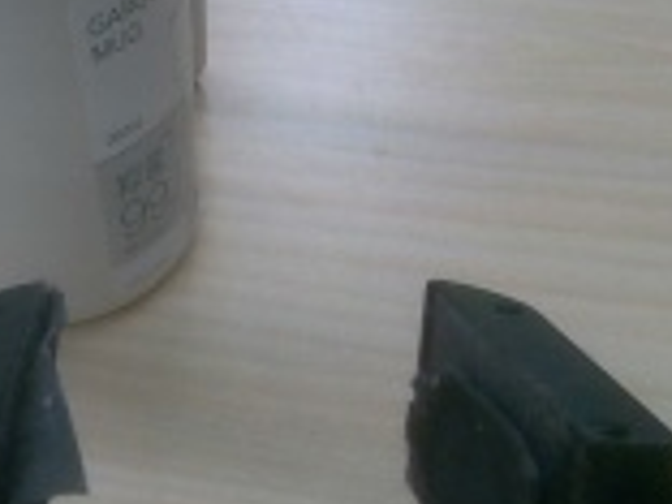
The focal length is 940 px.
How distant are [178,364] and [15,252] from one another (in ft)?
0.144

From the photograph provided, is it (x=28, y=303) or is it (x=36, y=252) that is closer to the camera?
(x=28, y=303)

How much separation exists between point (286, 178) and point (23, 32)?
4.20 inches

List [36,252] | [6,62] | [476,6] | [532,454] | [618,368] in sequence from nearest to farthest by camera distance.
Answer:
1. [532,454]
2. [6,62]
3. [36,252]
4. [618,368]
5. [476,6]

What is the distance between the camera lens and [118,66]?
0.162m

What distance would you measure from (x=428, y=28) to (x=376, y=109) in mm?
42

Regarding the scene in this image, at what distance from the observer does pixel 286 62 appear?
27.9cm

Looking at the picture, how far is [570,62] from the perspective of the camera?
0.282 m

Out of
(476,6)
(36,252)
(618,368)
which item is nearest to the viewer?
(36,252)

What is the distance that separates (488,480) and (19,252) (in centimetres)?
12.7

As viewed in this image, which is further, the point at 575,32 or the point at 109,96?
the point at 575,32

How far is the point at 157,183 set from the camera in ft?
0.621

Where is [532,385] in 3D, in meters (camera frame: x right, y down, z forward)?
(0.016, 0.011, 0.082)

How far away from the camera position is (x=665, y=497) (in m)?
0.075

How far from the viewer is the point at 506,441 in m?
0.083

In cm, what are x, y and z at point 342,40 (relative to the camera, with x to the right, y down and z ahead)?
(0.0, -6.3, 28.8)

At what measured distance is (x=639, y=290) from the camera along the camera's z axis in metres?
0.225

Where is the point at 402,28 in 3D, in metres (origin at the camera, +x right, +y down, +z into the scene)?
(0.018, -0.067, 0.293)

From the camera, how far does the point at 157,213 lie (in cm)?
19.4

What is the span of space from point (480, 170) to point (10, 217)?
4.88 inches

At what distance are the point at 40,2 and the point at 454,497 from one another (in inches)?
3.90

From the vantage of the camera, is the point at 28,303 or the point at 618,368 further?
the point at 618,368

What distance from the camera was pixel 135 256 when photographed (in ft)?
0.647
